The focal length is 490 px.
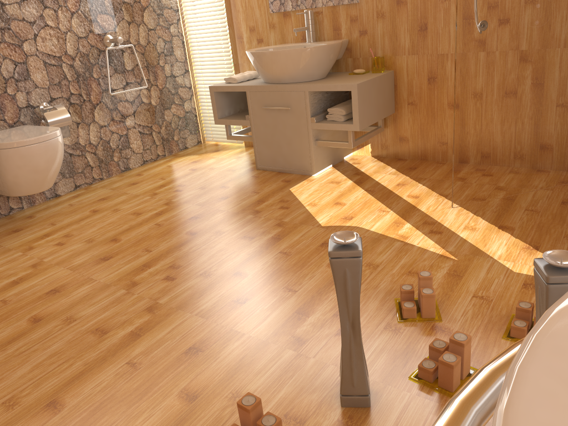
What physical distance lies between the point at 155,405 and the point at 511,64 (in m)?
1.98

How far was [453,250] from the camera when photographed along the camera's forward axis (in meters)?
2.02

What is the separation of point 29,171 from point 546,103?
8.64ft

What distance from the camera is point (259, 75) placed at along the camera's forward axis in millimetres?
3188

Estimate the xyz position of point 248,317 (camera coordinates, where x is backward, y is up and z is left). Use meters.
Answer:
(-1.73, -0.37, 0.12)

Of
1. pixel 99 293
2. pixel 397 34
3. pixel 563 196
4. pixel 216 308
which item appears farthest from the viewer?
pixel 397 34

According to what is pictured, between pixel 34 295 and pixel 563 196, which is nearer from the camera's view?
pixel 34 295

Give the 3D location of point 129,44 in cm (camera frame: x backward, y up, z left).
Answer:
(-343, 117, 108)

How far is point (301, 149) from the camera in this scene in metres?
3.11

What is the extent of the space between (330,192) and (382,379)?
155cm

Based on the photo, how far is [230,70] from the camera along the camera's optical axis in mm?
3862

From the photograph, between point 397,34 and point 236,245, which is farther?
point 397,34

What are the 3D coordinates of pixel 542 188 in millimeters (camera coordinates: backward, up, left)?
(-2455, 123, -1292)

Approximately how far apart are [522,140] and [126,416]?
205cm

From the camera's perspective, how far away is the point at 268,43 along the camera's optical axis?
3.56 metres

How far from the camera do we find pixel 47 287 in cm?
211

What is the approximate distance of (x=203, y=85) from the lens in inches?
161

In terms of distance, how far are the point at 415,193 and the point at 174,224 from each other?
1.30m

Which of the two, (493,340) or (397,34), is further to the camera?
(397,34)

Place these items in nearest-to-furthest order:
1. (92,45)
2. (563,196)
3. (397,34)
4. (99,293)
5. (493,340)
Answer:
1. (493,340)
2. (99,293)
3. (563,196)
4. (397,34)
5. (92,45)

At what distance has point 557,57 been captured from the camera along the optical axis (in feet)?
7.30

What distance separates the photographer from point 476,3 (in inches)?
80.3

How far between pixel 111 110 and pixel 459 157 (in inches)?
95.8
